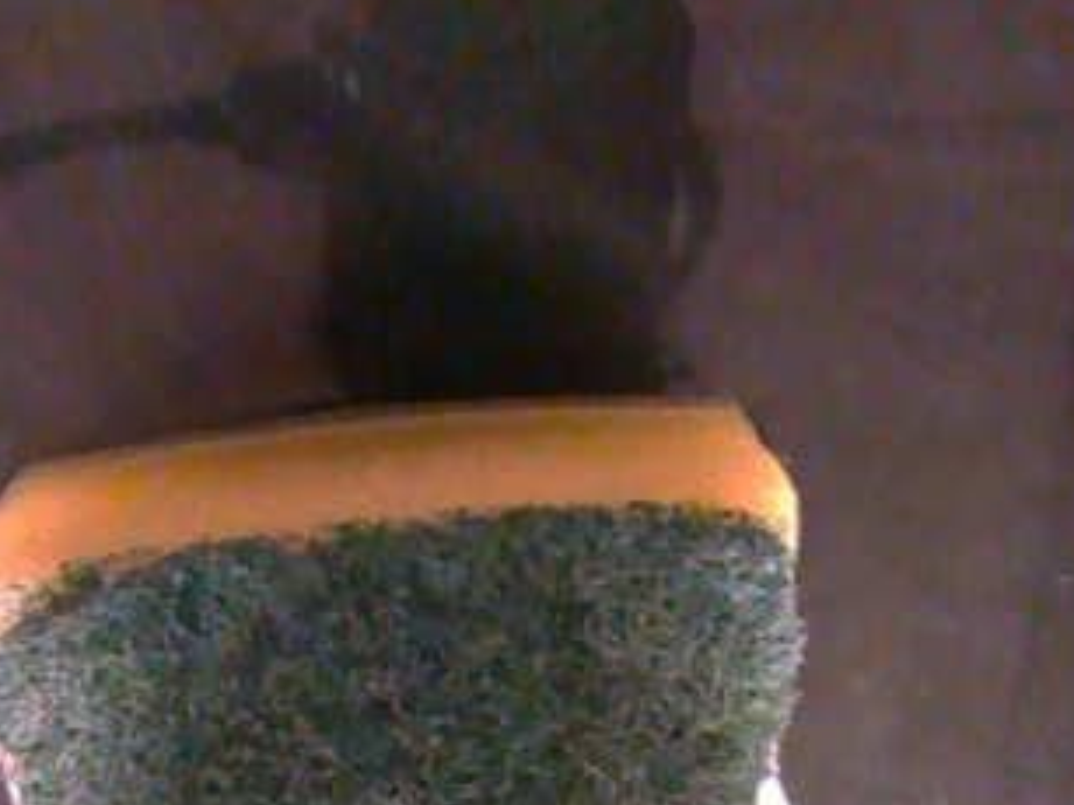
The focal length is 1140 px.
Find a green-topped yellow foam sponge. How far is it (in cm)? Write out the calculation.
Location: (379, 652)
Edges: (19, 799), (753, 799)
Size in pixels = 753 - 19 = 734 px
Actual size ≈ 4.8 cm
Depth = focal length * actual size / size in pixels = 1140 * 4.8 / 734 = 7.5 cm
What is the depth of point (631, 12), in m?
0.080
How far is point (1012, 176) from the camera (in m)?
0.083
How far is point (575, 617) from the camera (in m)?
0.070
